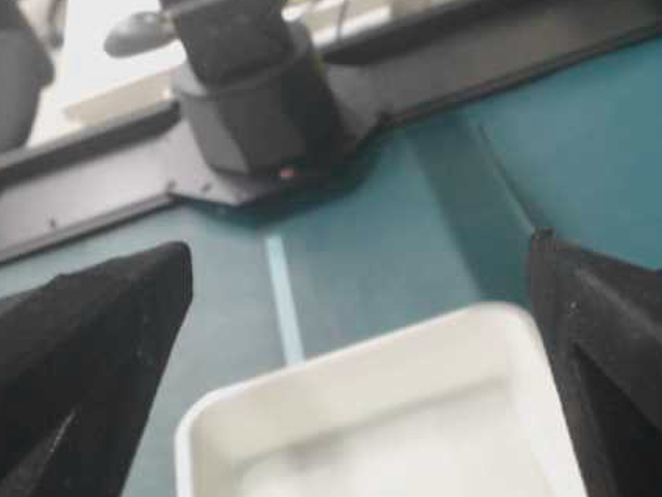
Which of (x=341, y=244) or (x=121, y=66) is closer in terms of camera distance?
(x=341, y=244)

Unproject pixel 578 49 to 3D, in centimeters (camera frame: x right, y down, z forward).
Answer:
(21.7, -17.5, 89.0)

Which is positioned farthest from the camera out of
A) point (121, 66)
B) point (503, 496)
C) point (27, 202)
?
point (121, 66)

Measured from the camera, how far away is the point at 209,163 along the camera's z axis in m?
0.873

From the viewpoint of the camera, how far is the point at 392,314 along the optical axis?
27.13 inches

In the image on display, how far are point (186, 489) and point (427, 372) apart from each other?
159 mm

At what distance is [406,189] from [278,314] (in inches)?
6.09

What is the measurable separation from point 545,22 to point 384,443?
1.668 ft

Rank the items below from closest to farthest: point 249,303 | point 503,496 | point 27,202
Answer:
point 503,496 < point 249,303 < point 27,202

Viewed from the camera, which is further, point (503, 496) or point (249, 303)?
point (249, 303)

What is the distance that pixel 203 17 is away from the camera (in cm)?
80.8

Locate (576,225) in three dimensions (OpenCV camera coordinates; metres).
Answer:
(0.173, -0.016, 0.715)

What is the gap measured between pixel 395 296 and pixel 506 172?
0.152 m

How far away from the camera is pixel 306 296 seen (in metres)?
0.729

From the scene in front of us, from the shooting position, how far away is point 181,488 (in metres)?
0.557

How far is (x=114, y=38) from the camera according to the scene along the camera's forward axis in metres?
1.310

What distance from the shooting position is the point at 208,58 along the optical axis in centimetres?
82.9

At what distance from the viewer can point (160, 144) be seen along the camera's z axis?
3.208ft

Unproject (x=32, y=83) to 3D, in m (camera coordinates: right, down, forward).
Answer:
(-0.567, -0.313, 1.920)

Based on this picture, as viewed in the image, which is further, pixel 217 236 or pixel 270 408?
pixel 217 236

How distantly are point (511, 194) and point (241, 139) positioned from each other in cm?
23.0

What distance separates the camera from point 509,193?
0.760 meters

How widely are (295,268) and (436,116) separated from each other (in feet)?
0.670
